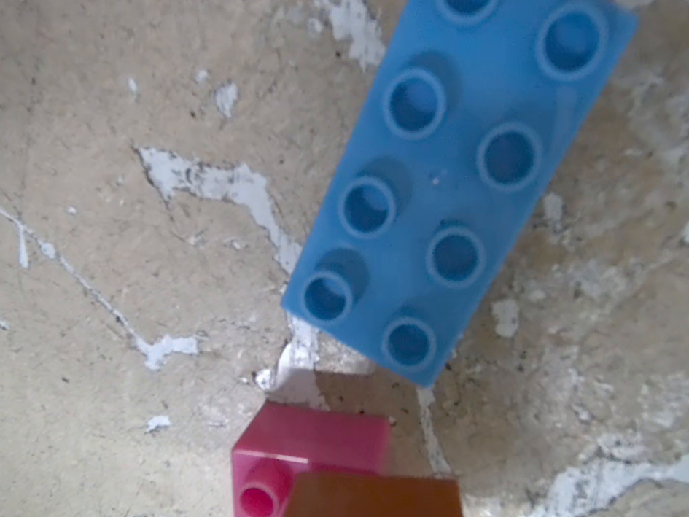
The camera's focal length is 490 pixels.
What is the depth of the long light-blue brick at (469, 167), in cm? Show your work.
Physical span ≈ 3.1 cm
Edge pixels: (363, 109), (535, 203)
Apparent span = √((535 - 363)² + (203 - 109)²) = 196 px
Depth = focal length × physical span / apparent span = 490 × 3.1 / 196 = 7.8 cm
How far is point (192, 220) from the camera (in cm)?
11.0
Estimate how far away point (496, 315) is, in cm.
10.5
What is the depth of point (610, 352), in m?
0.103
